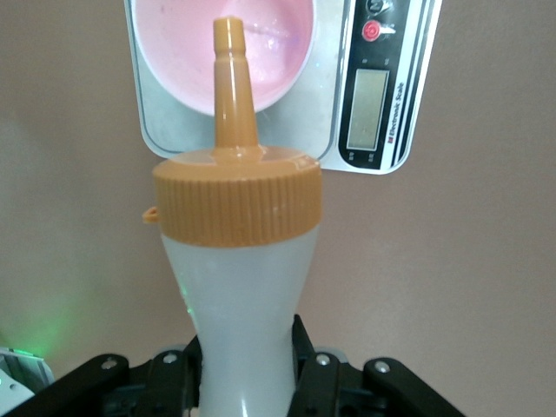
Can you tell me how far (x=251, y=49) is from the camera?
211mm

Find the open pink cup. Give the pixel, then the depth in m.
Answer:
(283, 61), 0.208 m

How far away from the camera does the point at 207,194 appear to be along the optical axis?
0.08 m

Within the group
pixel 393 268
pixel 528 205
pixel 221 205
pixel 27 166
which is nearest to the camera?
pixel 221 205

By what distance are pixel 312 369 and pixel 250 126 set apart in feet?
0.26

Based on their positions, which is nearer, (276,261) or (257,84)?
(276,261)

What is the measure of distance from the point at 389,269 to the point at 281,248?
245 millimetres

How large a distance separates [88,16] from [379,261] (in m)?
0.32

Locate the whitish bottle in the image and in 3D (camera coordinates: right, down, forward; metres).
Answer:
(239, 295), at (-0.012, 0.024, 0.096)

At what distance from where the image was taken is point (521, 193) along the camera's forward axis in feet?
0.86

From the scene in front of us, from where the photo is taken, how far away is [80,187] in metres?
0.33

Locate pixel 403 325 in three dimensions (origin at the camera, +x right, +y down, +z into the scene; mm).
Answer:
(123, 115, 334)

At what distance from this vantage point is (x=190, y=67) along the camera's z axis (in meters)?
0.16

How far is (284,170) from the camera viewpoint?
0.09m

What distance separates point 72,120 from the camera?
0.30 m

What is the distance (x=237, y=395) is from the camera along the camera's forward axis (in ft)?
0.36

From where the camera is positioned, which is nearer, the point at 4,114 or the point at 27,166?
the point at 4,114

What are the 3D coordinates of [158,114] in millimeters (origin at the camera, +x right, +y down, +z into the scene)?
(-90, -71, 247)

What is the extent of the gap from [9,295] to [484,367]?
55.6 centimetres
